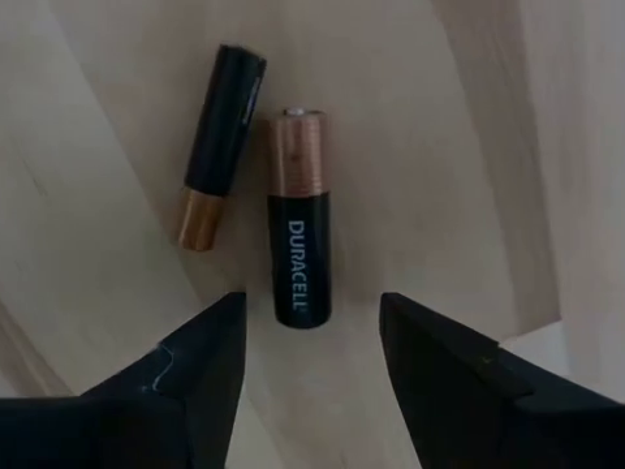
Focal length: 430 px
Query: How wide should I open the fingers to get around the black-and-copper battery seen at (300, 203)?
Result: 1.3cm
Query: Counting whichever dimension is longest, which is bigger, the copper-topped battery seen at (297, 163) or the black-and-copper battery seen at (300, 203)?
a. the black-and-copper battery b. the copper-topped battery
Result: a
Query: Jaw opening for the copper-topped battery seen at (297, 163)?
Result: 1.1cm
